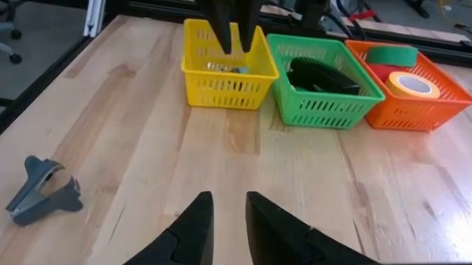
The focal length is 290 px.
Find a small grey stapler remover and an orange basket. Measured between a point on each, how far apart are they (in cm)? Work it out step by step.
Small grey stapler remover: pixel (29, 205), depth ≈ 22.5 cm
Orange basket: pixel (402, 113), depth ≈ 34.5 cm
Offset across the image ≈ 38.2 cm
Depth offset = 34.5 - 22.5 = 12.0 cm
Distance = √(offset across the image² + depth offset²) = √(38.2² + 12.0²) = 40.0 cm
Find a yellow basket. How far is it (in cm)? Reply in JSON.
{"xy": [219, 88], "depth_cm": 34.0}
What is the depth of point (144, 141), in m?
0.311
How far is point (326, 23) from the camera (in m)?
0.556
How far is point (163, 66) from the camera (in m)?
0.426
